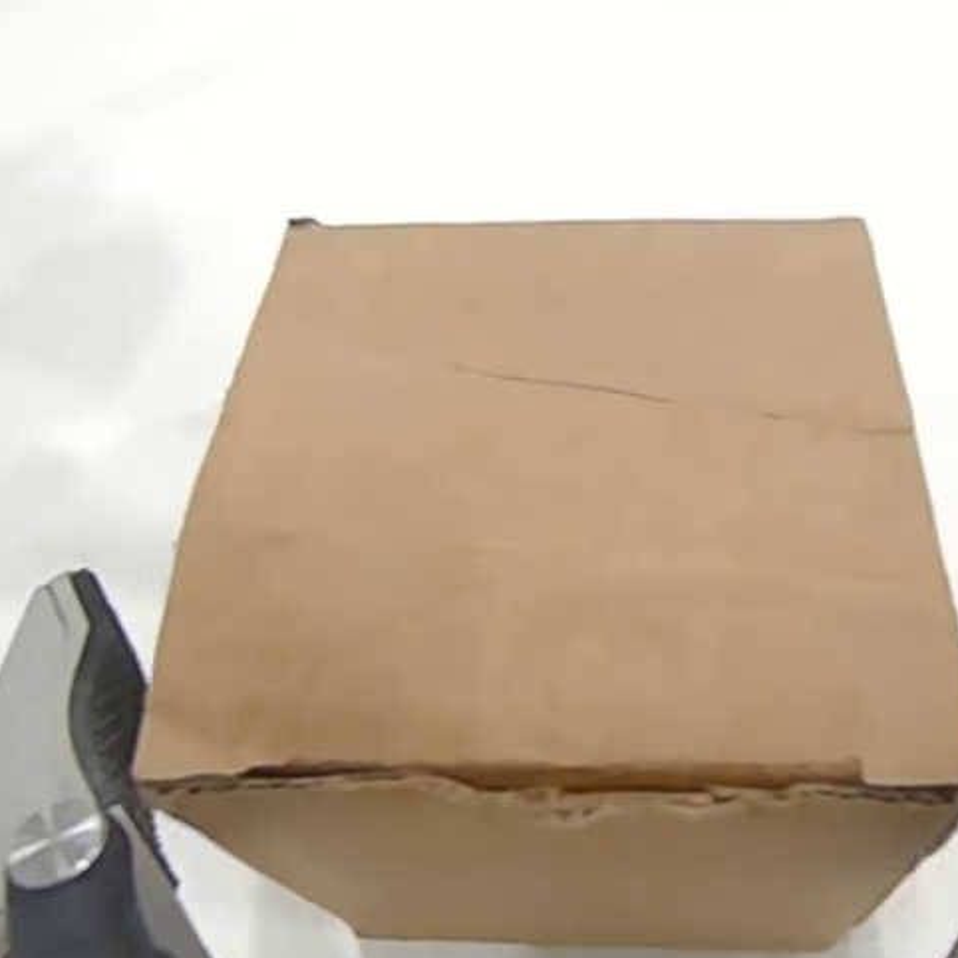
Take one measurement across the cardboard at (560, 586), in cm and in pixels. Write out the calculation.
Actual span ≈ 8.2 cm
Opposite edges: (171, 586), (947, 586)
Span in the image = 947 - 171 = 776 px
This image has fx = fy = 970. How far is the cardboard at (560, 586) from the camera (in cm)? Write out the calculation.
Distance from the camera = focal length × actual span / span in the image = 970 × 8.2 / 776 = 10.2 cm
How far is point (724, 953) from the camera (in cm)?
16.4
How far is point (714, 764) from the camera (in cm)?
9.4
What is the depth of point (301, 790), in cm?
9.7
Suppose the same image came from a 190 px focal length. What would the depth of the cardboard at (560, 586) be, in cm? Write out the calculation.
Distance from the camera = focal length × actual span / span in the image = 190 × 8.2 / 776 = 2.0 cm
